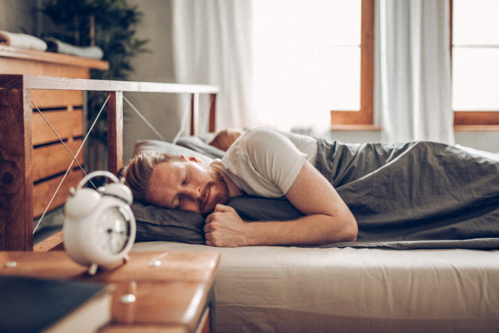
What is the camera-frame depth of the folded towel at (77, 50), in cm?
231.3
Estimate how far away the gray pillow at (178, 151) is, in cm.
160.7
